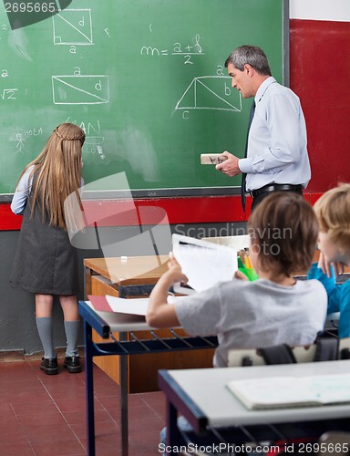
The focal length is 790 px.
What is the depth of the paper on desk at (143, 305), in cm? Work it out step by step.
Edge pixels: (105, 298), (176, 298)
Real span ≈ 22.4 cm
Span in pixels = 176 - 105 = 71 px
Depth = focal length × real span / span in pixels = 790 × 22.4 / 71 = 249.2 cm
